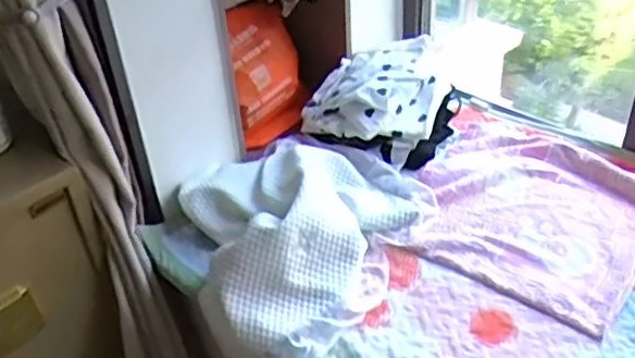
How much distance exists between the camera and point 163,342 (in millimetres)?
1372

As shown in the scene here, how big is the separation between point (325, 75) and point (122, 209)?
0.677 metres

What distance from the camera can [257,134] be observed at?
5.477 ft

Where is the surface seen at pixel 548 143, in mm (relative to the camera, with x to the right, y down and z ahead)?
(527, -82, 1506)

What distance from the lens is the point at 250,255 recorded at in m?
1.169

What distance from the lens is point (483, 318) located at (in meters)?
1.143

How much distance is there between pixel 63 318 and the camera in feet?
4.119

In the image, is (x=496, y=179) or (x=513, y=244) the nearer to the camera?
(x=513, y=244)

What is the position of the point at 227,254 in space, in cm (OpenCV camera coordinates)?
(-15.2, 12.8, 117.3)

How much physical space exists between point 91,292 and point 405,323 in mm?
571

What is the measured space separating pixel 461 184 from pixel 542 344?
1.453 ft

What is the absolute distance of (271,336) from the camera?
1.120 meters

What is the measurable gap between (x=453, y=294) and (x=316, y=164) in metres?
0.393

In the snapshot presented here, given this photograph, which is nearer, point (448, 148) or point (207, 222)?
point (207, 222)

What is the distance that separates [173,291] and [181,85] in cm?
39.7

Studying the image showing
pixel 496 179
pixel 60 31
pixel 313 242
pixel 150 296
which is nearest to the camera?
pixel 60 31

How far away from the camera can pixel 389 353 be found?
3.603 ft

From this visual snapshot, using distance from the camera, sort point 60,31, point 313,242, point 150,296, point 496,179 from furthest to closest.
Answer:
point 496,179 → point 150,296 → point 313,242 → point 60,31

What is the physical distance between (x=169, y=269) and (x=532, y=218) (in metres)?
0.714

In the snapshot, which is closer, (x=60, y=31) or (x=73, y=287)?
(x=60, y=31)

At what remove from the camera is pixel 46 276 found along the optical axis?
1.231 meters

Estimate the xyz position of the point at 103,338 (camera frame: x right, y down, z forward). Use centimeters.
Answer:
(-40.0, 30.1, 131.1)

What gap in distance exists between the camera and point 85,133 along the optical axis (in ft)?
3.805
